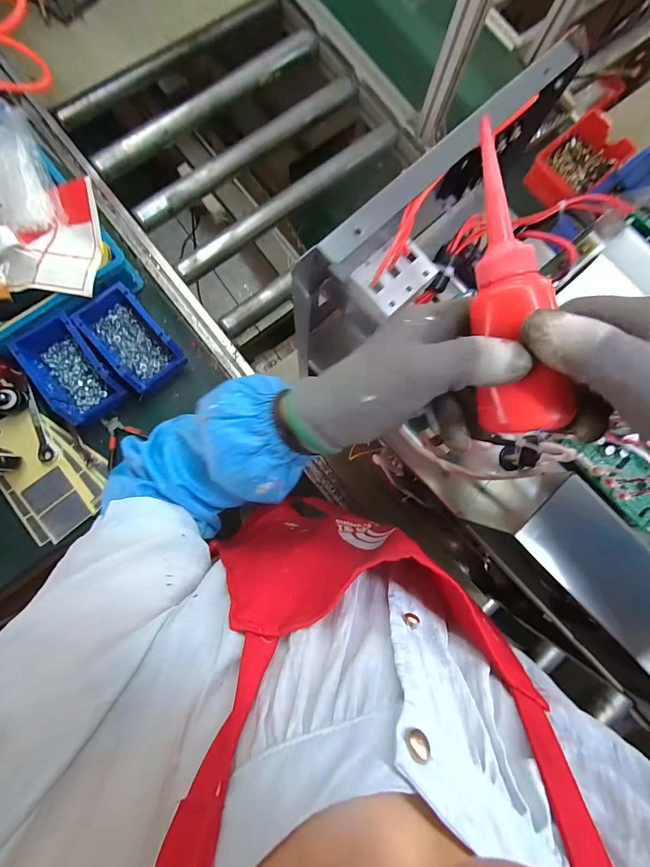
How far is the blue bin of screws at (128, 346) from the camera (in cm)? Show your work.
Edge pixels: (92, 298), (166, 384)
Physical span ≈ 19.8 cm
Span in pixels = √((166 - 92)² + (384 - 298)²) = 113 px
Focal length ≈ 340 px
Depth = focal length × physical span / span in pixels = 340 × 19.8 / 113 = 59.6 cm
